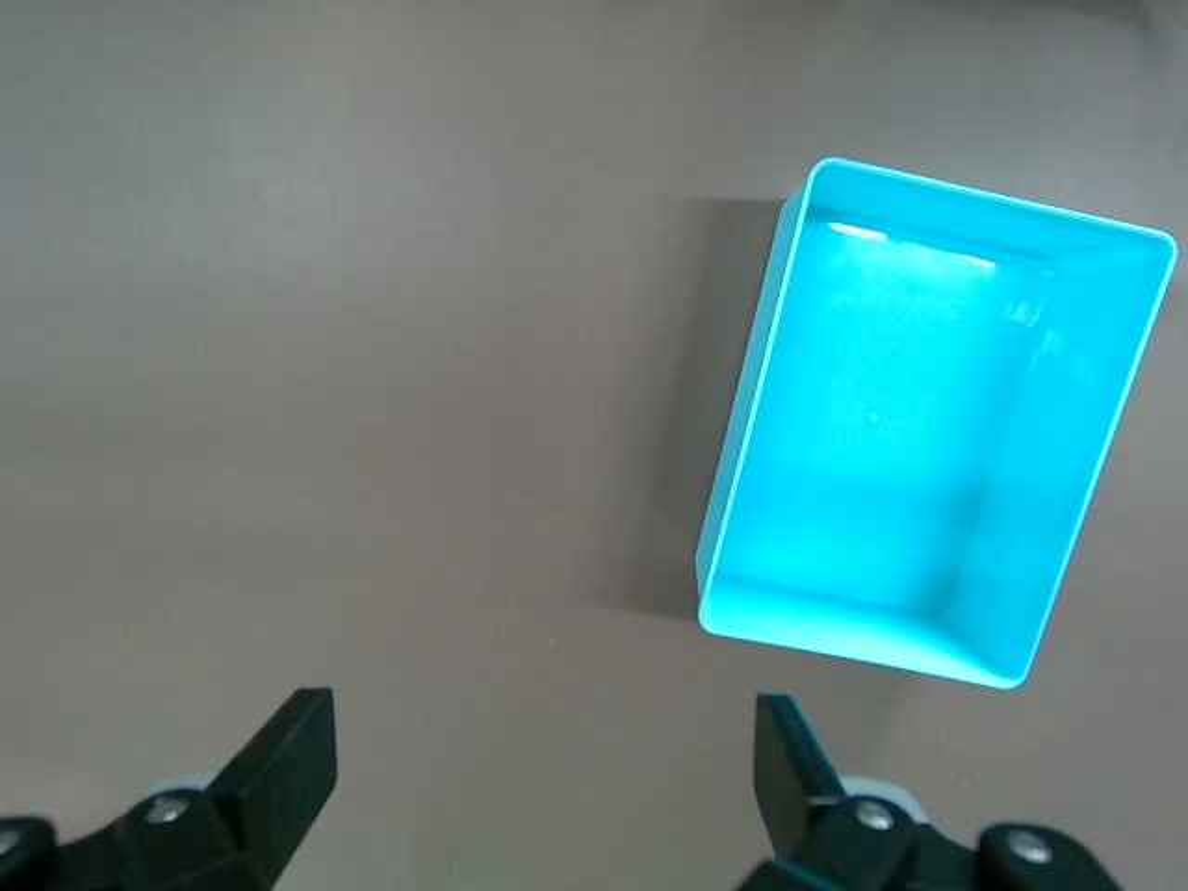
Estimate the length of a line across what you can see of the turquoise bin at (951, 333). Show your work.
True span ≈ 32.3 cm
Edge pixels: (872, 662), (988, 194)
Apparent span = sqrt((988 - 872)^2 + (662 - 194)^2) = 482 px
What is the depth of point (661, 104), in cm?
52.5
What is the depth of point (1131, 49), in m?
0.517
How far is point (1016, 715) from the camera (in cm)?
61.9
